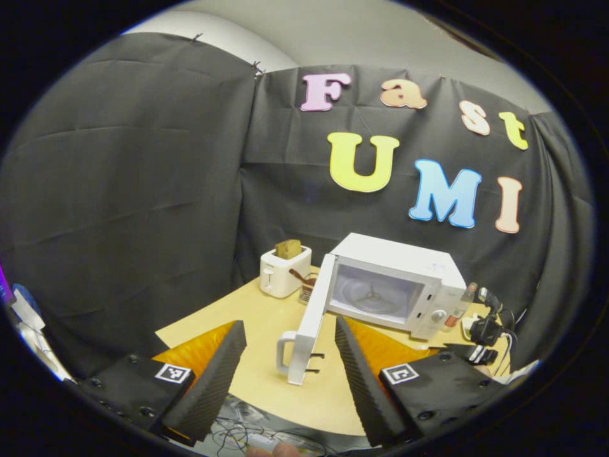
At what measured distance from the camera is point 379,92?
2.774 feet

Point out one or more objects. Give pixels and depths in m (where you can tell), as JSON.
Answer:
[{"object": "small rack", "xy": [309, 289]}, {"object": "microwave", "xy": [392, 285], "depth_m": 0.762}, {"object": "white toaster", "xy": [283, 270], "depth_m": 0.713}]

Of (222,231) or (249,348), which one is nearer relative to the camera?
(249,348)

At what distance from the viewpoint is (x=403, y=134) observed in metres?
0.85

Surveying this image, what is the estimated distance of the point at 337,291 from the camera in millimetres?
771

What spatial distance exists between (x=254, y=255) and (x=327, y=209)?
0.54 meters

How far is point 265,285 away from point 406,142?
102.1 cm

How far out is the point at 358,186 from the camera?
3.202ft

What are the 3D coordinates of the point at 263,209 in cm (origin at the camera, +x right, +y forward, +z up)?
(-23.0, 111.8, 12.5)

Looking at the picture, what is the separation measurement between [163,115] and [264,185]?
0.70 m

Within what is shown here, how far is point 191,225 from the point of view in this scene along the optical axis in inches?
34.19

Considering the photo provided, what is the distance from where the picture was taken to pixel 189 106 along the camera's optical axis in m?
0.69

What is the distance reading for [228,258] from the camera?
1.11 metres

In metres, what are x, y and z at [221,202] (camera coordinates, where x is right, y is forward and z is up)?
(-0.434, 0.995, 0.156)

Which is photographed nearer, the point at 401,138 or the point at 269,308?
the point at 269,308

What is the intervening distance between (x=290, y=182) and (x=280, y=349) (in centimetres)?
91.2

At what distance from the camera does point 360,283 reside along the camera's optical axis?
831mm

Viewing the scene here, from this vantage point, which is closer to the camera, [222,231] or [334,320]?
[334,320]
